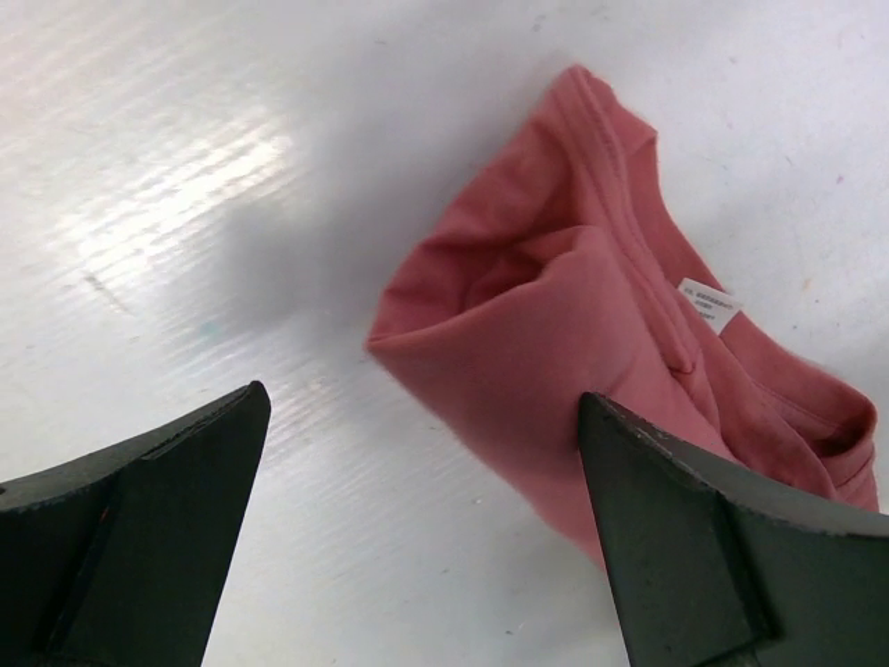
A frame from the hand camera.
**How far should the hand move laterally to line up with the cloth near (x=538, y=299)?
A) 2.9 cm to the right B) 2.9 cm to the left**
A) 2.9 cm to the right

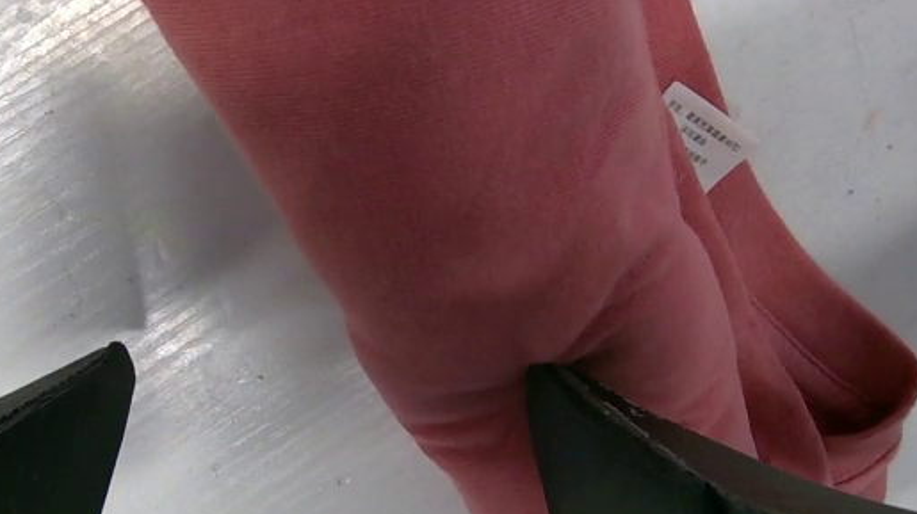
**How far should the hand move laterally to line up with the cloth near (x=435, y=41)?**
1.8 cm to the right.

